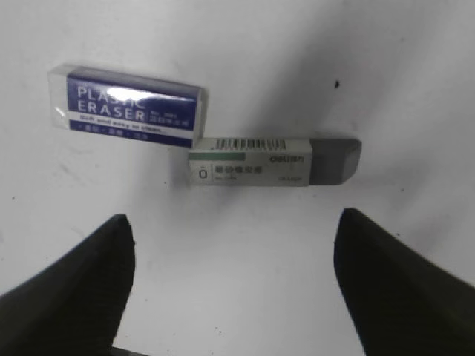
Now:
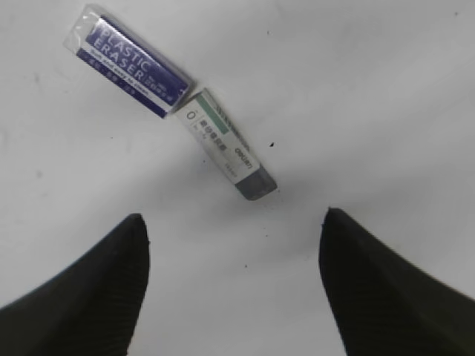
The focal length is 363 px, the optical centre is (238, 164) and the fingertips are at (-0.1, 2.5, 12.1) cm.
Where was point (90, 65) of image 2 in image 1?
[88, 132]
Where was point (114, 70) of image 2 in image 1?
[114, 125]
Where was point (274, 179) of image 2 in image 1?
[352, 137]
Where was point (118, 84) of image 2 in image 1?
[126, 137]
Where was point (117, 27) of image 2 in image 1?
[90, 78]
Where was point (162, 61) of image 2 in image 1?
[153, 87]
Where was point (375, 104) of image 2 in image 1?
out of view
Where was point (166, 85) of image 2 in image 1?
[174, 111]
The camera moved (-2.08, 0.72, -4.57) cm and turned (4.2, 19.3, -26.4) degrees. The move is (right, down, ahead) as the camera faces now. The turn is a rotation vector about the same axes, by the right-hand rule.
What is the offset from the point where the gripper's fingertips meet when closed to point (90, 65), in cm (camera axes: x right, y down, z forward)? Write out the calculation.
Match in image 1: (88, 132)
Lens distortion: small
With the camera's turn undone = (88, 132) rotated by (-4.2, -19.3, 26.4) degrees = (-44, 46)
Parallax in x = -44 - 90 = -134 px
Pixels from centre = -44 - 238 = -282 px
Depth = (focal length * move right - pixels from centre * move ahead) / parallax = (363 * (-2.08) - (-282) * (-4.57)) / (-134) = (-755.04 - 1288.74) / (-134) = -2043.78 / (-134) = 15.3 cm
Right of the camera = (x - centre x) * depth / focal length = (90 - 238) * 15.3 / 363 = -6.2 cm
Down from the camera = (y - centre y) * depth / focal length = (65 - 164) * 15.3 / 363 = -4.2 cm
Offset = (right, down, depth) - fingertips = (-6.2, -4.2, 15.3) - (-0.1, 2.5, 12.1) = (-6.1, -6.7, 3.2) cm
Is that point where the fingertips would close? no
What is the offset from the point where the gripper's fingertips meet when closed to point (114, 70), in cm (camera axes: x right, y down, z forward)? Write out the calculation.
Match in image 1: (114, 125)
Lens distortion: small
With the camera's turn undone = (114, 125) rotated by (-4.2, -19.3, 26.4) degrees = (-7, 56)
Parallax in x = -7 - 114 = -121 px
Pixels from centre = -7 - 238 = -245 px
Depth = (focal length * move right - pixels from centre * move ahead) / parallax = (363 * (-2.08) - (-245) * (-4.57)) / (-121) = (-755.04 - 1119.65) / (-121) = -1874.69 / (-121) = 15.5 cm
Right of the camera = (x - centre x) * depth / focal length = (114 - 238) * 15.5 / 363 = -5.3 cm
Down from the camera = (y - centre y) * depth / focal length = (70 - 164) * 15.5 / 363 = -4.0 cm
Offset = (right, down, depth) - fingertips = (-5.3, -4.0, 15.5) - (-0.1, 2.5, 12.1) = (-5.2, -6.5, 3.4) cm
Is that point where the fingertips would close? no
